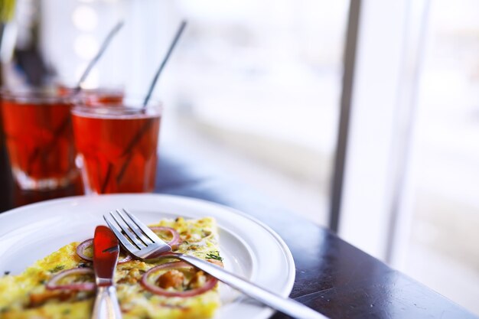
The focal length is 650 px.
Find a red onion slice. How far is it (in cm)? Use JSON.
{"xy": [176, 294], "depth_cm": 43.6}
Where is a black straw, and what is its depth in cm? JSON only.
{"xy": [164, 62], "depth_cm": 60.3}
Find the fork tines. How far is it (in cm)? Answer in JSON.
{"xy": [130, 230], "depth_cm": 50.9}
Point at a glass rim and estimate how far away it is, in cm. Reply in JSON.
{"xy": [118, 110], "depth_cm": 61.8}
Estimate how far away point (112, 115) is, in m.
0.618
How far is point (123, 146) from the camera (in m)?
0.628
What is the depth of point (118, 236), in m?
0.496
